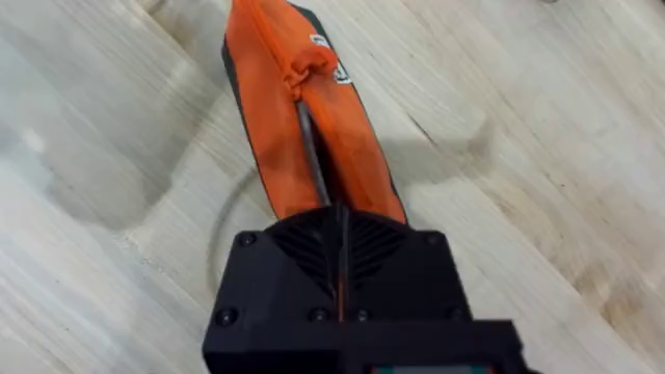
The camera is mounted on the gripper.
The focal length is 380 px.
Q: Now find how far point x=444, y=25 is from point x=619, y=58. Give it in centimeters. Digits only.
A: 14.6
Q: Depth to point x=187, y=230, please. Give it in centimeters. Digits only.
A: 30.4
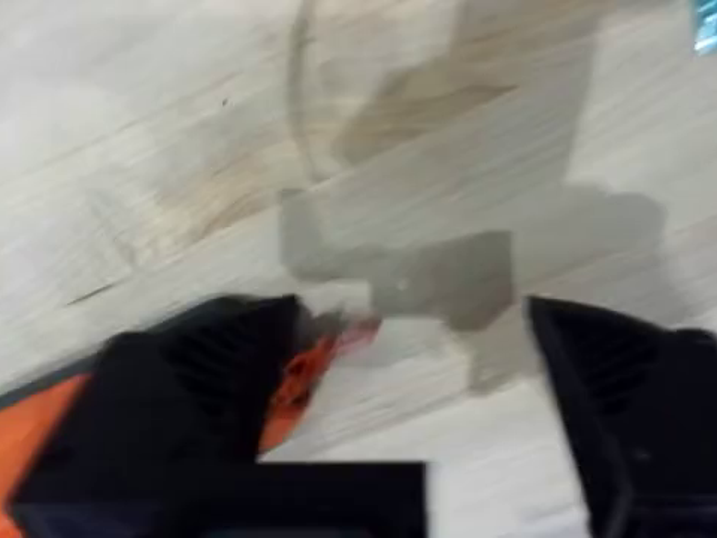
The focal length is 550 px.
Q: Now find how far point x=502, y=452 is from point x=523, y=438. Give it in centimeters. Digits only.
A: 1.4
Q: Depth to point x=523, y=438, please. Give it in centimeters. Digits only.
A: 29.3
